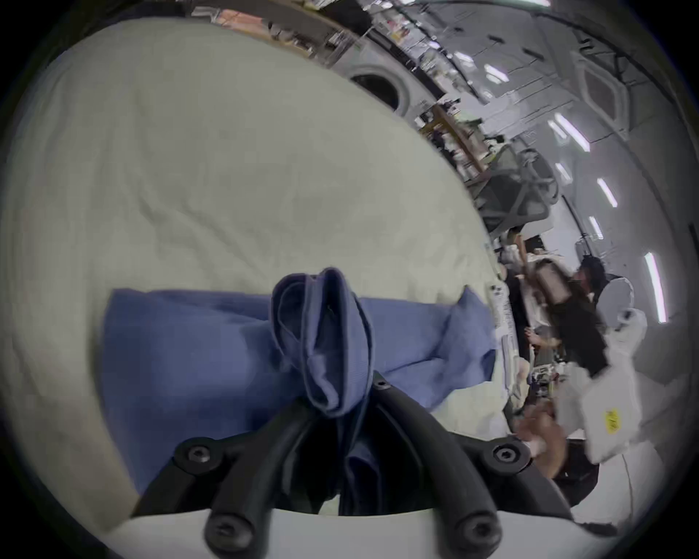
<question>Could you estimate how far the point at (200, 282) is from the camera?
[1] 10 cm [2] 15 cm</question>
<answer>[1] 10 cm</answer>
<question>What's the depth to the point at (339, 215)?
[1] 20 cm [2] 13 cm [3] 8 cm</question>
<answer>[1] 20 cm</answer>
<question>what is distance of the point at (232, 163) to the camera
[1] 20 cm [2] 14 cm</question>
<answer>[2] 14 cm</answer>
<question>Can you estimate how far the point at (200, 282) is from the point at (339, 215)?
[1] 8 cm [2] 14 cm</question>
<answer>[2] 14 cm</answer>
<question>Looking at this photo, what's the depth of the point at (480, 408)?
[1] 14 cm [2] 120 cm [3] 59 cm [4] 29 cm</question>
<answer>[4] 29 cm</answer>
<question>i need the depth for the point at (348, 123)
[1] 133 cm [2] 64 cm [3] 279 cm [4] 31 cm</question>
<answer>[4] 31 cm</answer>
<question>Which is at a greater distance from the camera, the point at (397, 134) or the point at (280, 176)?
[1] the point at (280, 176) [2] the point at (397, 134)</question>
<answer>[2] the point at (397, 134)</answer>
